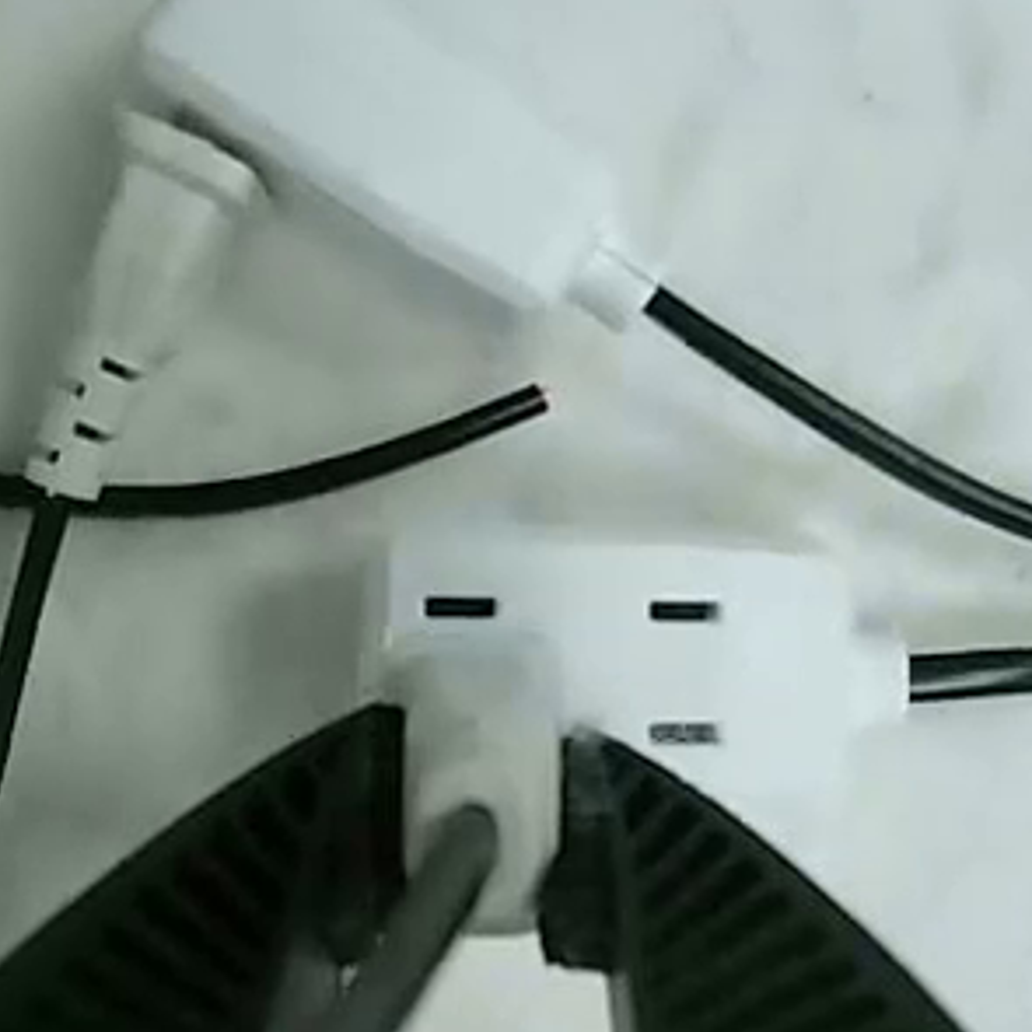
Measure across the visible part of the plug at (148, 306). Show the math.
Real size ≈ 4.0 cm
Edge pixels: (97, 496), (195, 138)
Size in pixels = √((195 - 97)² + (496 - 138)²) = 371 px
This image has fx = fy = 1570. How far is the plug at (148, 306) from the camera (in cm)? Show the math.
Depth = focal length · real size / size in pixels = 1570 · 4.0 / 371 = 16.9 cm
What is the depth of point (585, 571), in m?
0.147
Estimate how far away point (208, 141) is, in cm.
15.5
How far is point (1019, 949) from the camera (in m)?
0.168
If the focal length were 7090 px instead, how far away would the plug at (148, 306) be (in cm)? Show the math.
Depth = focal length · real size / size in pixels = 7090 · 4.0 / 371 = 76.4 cm
